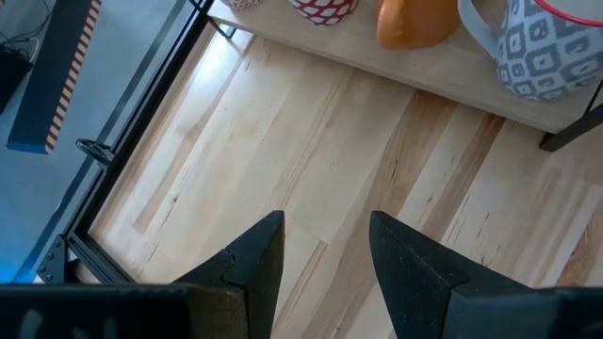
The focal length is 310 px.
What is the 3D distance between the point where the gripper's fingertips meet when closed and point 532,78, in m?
0.190

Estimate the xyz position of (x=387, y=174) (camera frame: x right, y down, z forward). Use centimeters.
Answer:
(8.5, 0.3, 31.0)

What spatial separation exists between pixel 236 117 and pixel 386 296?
1.108 feet

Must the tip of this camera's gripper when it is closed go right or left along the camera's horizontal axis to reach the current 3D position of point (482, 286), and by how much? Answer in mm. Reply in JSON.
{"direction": "right", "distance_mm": 24}

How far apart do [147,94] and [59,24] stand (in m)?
2.609

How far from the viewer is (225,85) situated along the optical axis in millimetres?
409

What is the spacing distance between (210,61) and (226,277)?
16.66 inches

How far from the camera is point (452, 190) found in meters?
0.286

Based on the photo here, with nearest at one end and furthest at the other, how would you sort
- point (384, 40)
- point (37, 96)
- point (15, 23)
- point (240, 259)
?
point (240, 259), point (384, 40), point (37, 96), point (15, 23)

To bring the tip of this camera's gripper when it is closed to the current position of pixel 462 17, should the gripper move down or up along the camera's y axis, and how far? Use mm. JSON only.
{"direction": "up", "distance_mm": 126}

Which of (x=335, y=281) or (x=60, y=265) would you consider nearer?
(x=335, y=281)

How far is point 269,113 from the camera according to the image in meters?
0.375

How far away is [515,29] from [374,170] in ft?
0.547

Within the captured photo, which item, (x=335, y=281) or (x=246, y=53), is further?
(x=246, y=53)

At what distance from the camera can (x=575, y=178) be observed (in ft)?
0.840

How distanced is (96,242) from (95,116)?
192.1 centimetres

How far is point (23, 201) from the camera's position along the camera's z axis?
2014 mm

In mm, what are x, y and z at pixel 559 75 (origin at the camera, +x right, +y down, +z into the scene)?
(158, -60, 187)

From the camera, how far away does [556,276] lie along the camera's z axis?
245 millimetres

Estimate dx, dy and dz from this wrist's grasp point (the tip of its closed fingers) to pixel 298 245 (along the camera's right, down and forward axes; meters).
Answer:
(-0.016, 0.059, 0.217)

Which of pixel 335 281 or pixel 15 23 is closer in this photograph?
pixel 335 281

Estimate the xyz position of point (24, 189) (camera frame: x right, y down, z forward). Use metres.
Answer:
(-1.873, 0.118, 2.028)

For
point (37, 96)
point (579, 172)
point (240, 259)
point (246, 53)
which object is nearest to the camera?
point (240, 259)

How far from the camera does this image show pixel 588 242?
24.3 centimetres

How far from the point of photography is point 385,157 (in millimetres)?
315

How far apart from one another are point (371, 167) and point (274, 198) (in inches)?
4.47

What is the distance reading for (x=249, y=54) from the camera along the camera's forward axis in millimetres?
407
